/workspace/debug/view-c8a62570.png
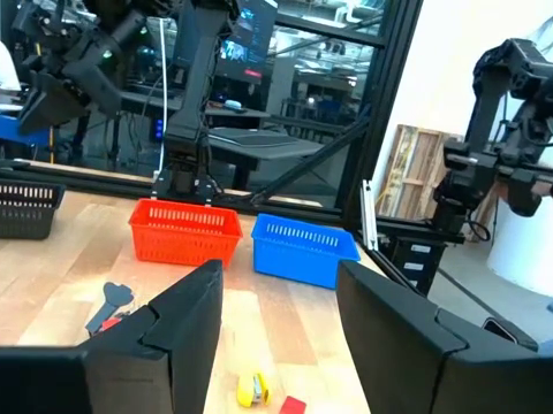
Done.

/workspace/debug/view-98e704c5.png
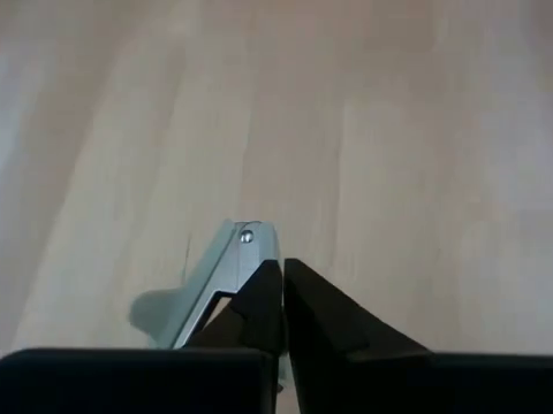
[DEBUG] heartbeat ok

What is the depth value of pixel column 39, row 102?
About 0.218 m.
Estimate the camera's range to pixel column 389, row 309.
About 0.154 m.
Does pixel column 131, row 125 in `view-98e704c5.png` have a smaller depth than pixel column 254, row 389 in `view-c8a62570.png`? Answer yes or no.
Yes.
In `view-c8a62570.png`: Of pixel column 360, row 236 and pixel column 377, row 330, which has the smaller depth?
Pixel column 377, row 330.
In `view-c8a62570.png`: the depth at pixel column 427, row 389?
About 0.063 m.
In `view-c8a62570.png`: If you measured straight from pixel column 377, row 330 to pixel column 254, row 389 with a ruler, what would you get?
About 0.284 m.
